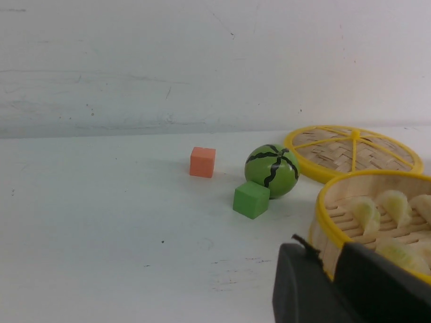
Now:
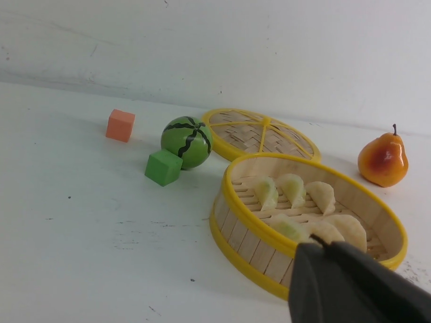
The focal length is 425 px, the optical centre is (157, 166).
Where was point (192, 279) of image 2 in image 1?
hidden
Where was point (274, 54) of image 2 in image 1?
[353, 63]
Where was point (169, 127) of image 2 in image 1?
[251, 157]
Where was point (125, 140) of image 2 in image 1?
[209, 176]
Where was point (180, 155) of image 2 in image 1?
[266, 185]
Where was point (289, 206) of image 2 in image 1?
[395, 226]
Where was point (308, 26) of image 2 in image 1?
[385, 28]
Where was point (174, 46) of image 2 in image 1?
[245, 74]
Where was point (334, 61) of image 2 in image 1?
[421, 59]
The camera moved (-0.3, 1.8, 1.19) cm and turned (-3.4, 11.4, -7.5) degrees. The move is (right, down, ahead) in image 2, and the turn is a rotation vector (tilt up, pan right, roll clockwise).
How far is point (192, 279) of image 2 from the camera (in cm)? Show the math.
Match in image 1: hidden, so can't triangulate
Estimated depth: about 43.4 cm
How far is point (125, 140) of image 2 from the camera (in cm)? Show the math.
Match in image 1: (209, 176)
Lens distortion: small
With the camera's turn undone = (209, 176) rotated by (3.4, -11.4, 7.5) degrees = (124, 152)
Disparity in y = 152 - 140 = 12 px
Pixels from centre = 152 - 166 = -14 px
Depth = (focal length * move down - pixels from centre * move ahead) / disparity = (425 * 1.8 - (-14) * 1.19) / 12 = (765 - (-16.66)) / 12 = 781.66 / 12 = 65.1 cm
